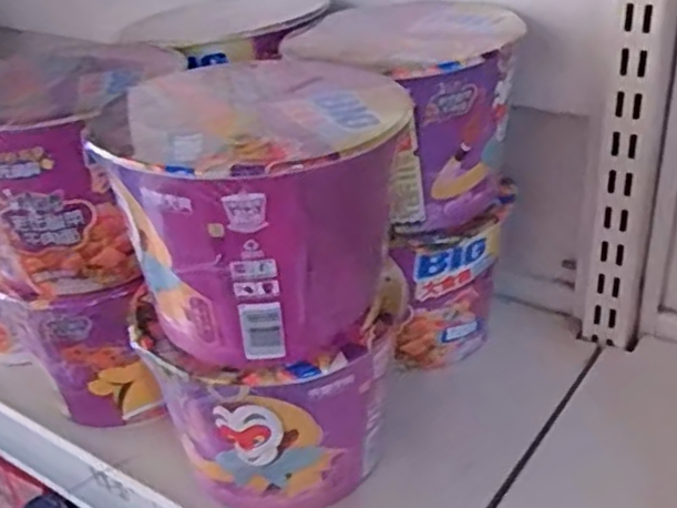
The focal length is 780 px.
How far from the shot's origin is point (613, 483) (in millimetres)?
441

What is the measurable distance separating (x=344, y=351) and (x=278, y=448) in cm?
6.4

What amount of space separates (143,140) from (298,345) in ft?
0.386

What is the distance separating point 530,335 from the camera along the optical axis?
551 millimetres

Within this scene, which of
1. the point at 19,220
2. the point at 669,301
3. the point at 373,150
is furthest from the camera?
the point at 669,301

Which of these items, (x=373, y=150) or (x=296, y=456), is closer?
(x=373, y=150)

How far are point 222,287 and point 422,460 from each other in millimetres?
182

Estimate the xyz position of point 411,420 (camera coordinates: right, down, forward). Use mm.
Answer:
(45, 102, 478)

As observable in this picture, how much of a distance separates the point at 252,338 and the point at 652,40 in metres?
0.276

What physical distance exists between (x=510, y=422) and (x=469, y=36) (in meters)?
0.234

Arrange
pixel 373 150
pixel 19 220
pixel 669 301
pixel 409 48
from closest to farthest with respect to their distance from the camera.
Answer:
pixel 373 150
pixel 19 220
pixel 409 48
pixel 669 301

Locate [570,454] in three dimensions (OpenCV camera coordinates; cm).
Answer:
(13.6, 11.8, 45.5)

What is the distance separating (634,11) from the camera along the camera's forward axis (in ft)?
1.397

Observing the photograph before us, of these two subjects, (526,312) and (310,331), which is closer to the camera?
(310,331)

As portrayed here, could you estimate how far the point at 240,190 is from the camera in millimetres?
312

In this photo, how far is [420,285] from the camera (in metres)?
0.487

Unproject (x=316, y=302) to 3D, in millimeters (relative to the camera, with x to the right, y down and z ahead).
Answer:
(-10, 22, 360)

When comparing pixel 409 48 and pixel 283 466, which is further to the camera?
pixel 409 48

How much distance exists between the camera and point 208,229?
32.5 cm

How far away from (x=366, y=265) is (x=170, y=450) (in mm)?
192

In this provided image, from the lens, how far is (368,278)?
14.73 inches

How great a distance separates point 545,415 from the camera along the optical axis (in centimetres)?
48.1

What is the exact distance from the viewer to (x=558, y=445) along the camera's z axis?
0.460 meters
